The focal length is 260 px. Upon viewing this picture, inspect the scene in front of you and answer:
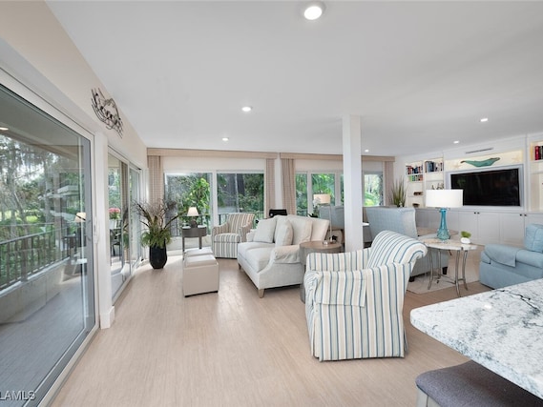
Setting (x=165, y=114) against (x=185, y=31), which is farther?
(x=165, y=114)

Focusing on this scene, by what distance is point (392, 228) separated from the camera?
3767 mm

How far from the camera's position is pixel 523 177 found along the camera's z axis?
5.22 meters

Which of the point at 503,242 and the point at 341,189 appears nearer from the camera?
the point at 503,242

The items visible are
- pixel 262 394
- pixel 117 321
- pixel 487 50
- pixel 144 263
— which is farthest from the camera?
pixel 144 263

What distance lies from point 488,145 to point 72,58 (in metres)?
7.39

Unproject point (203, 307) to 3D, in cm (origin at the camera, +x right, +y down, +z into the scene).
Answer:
(-78, 120, 296)

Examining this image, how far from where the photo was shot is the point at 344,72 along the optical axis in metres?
2.32

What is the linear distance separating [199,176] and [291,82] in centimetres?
413

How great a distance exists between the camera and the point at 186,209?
5855mm

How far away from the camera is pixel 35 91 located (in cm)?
159

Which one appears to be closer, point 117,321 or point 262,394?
point 262,394

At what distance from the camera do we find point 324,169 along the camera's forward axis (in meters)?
7.19

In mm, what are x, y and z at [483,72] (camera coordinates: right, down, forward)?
(1992, -1229, 2372)

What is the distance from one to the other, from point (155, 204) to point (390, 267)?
4659mm

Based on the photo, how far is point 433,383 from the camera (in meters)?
0.79

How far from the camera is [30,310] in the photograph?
1583 millimetres

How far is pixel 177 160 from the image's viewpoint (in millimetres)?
5924

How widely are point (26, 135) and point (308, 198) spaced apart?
608 centimetres

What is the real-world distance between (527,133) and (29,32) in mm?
7310

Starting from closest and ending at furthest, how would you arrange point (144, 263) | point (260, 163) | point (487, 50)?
point (487, 50) < point (144, 263) < point (260, 163)

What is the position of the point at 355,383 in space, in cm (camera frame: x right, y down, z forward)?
(56, 120, 169)

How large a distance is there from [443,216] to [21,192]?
4070 millimetres
